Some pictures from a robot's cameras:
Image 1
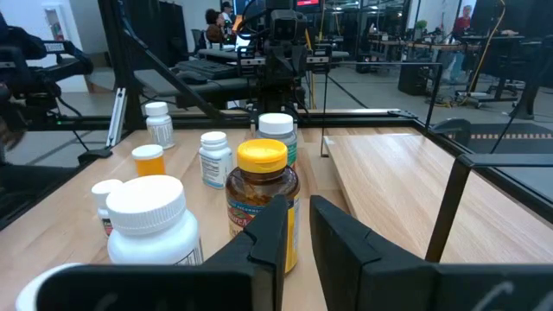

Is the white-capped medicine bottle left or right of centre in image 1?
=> left
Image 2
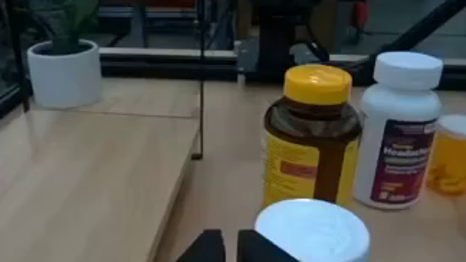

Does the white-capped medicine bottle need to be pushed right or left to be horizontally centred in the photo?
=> left
